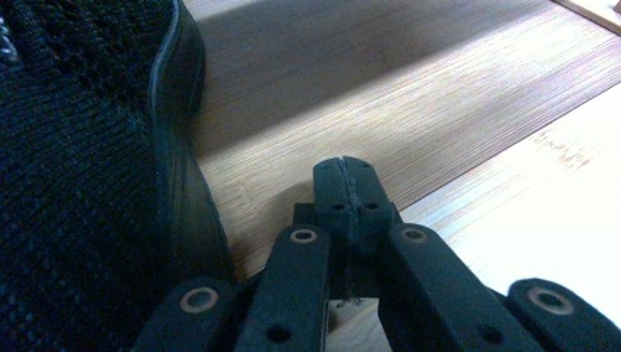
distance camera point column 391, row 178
I'd estimate 12.1 cm.
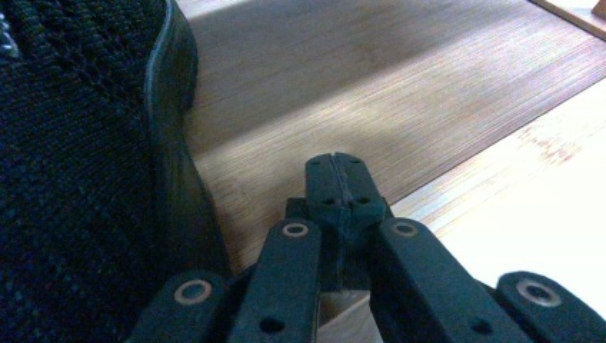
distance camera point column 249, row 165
I'd estimate 12.5 cm.
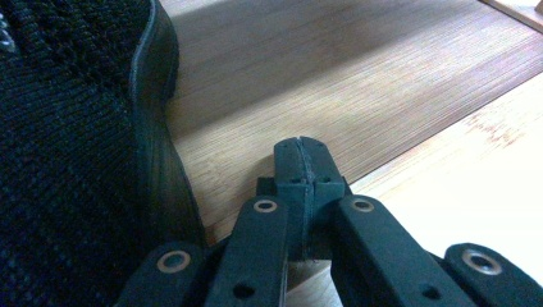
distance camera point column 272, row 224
I'd estimate 6.4 cm.
